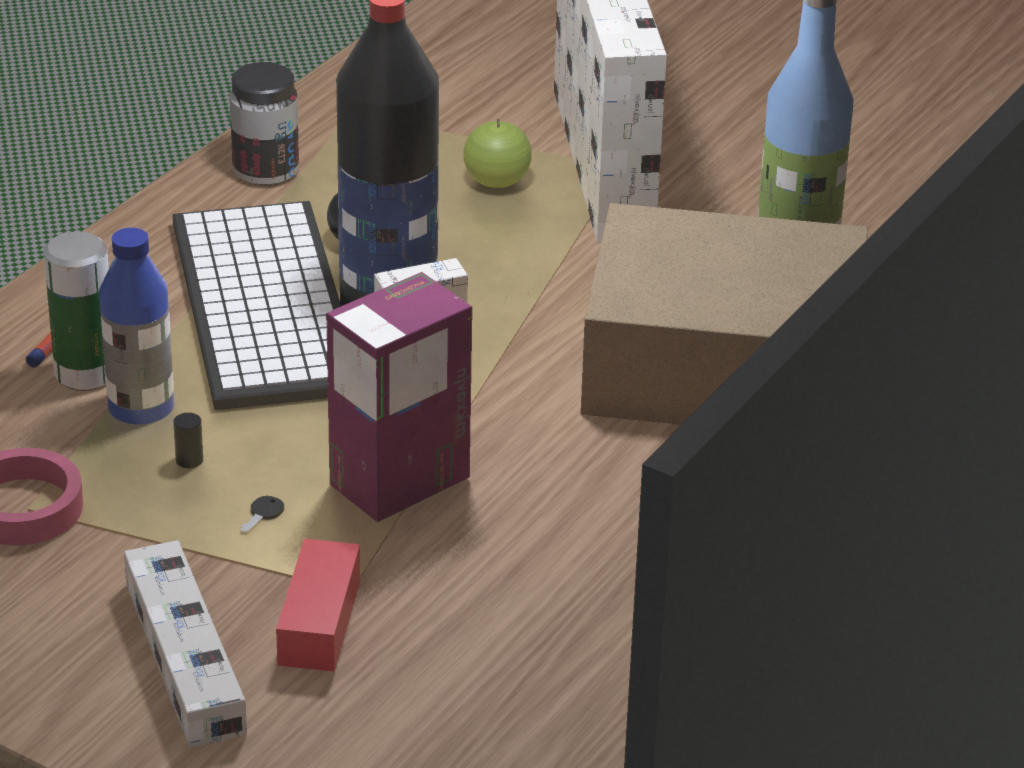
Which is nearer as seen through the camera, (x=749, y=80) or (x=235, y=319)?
(x=235, y=319)

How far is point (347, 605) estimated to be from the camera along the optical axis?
7.243ft

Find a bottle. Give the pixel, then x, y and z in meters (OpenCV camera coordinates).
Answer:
(136,333), at (-0.311, -0.042, 2.371)

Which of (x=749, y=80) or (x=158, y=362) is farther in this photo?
(x=749, y=80)

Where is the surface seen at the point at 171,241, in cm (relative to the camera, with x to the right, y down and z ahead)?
(-31.7, -13.3, 266.2)

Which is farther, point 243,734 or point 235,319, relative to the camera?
point 235,319

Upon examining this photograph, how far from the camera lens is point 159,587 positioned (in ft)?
7.214

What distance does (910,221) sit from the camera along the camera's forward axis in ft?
5.904

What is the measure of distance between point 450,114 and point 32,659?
886mm

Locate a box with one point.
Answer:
(693,302)

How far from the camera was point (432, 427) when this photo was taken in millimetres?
2312

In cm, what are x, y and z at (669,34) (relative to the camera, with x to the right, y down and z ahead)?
(16.5, -36.7, 300.7)

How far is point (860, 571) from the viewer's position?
6.325ft

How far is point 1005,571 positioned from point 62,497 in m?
0.754

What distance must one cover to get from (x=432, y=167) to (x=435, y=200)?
0.124ft

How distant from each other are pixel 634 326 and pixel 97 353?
460mm

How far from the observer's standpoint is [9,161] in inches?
174.43

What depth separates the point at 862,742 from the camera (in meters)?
2.066

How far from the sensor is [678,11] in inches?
120.01
